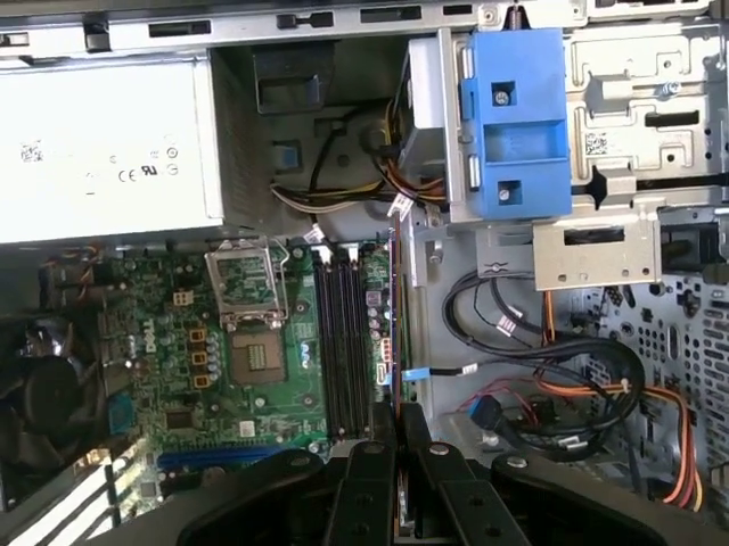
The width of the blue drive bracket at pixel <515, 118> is 1.8 in.
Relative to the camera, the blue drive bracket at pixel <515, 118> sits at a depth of 7.7 in.
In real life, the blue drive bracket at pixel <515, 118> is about 3.2 in long.
